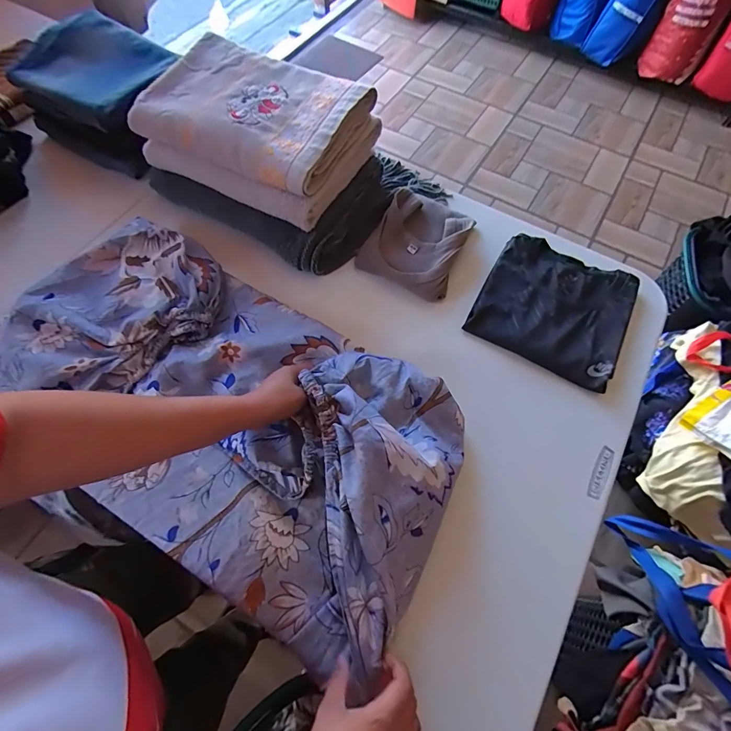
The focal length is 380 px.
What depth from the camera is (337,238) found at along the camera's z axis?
0.63 meters

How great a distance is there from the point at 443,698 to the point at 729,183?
2510 millimetres

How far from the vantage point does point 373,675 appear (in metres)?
0.40

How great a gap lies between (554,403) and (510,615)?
0.29 m

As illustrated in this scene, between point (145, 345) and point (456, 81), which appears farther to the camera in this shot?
point (456, 81)

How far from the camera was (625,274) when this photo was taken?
0.65 meters

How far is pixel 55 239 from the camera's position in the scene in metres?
0.73

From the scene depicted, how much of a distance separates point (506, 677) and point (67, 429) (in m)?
0.53

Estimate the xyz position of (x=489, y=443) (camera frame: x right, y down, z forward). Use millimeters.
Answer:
(190, 119, 587)

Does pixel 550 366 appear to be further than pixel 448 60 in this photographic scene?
No

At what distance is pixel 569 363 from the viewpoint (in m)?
0.57

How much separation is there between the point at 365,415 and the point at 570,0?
8.762ft

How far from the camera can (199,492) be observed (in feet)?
1.64

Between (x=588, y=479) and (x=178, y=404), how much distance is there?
1.712 feet

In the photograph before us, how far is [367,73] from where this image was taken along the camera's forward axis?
6.927 feet

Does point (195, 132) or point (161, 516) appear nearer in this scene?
point (161, 516)

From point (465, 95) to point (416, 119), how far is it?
33.8 cm

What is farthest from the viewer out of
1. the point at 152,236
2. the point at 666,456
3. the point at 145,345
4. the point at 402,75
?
the point at 402,75

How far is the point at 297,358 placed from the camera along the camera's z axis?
55.9 cm

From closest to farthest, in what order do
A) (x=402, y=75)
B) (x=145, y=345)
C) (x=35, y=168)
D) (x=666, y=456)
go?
(x=145, y=345) < (x=35, y=168) < (x=666, y=456) < (x=402, y=75)

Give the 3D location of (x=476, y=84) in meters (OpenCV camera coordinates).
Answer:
(0.611, -1.543, 2.113)

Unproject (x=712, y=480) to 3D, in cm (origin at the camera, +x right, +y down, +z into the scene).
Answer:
(72.0, 23.8, 79.7)

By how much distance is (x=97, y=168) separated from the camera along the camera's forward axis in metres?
0.74
